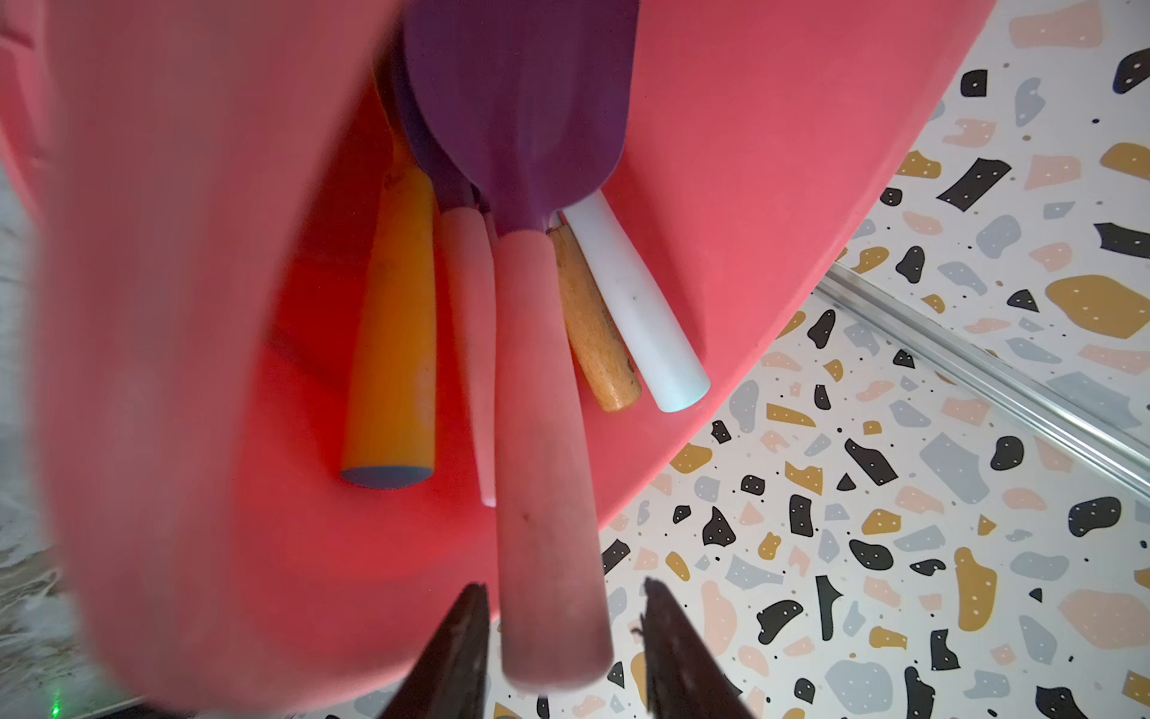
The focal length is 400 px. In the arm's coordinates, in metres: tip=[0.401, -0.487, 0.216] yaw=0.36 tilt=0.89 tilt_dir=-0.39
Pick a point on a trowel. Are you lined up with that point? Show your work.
Trowel: at (540, 473)
Going straight down, the gripper lands at: (437, 431)
Error right in the image ~ 0.012 m
Error up in the image ~ 0.015 m (as if seen from straight overhead; perspective puts the point's pixel below the landing spot)
Image right, in the arm's axes = (cos(yaw), sin(yaw)) = (cos(0.36), sin(0.36)) = (0.936, 0.352)
Image up, in the arm's axes = (-sin(yaw), cos(yaw)) = (-0.352, 0.936)
Move = error right * image right + error up * image up = 0.012 * (0.936, 0.352) + 0.015 * (-0.352, 0.936) = (0.006, 0.018) m
New position = tip + move = (0.401, -0.487) + (0.006, 0.018) = (0.407, -0.469) m
Distance to move = sqrt(0.006**2 + 0.018**2) = 0.019 m
Lined up (within 0.02 m)? 0.019 < 0.02, so yes
